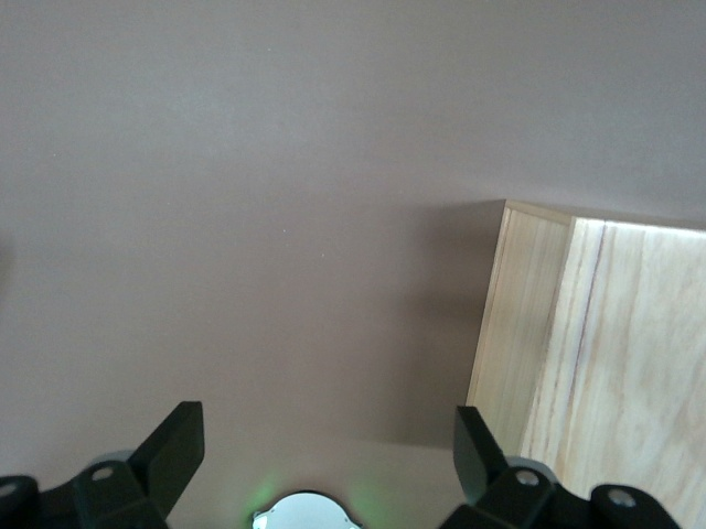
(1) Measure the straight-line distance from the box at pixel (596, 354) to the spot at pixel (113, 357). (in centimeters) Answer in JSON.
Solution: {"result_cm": 67.9}
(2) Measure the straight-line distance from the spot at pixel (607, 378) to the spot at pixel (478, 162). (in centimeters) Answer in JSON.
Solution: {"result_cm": 31.7}
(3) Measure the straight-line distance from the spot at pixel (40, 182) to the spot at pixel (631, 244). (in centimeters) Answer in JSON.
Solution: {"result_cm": 75.8}
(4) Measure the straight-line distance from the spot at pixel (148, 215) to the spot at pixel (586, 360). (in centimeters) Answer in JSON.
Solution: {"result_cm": 59.6}
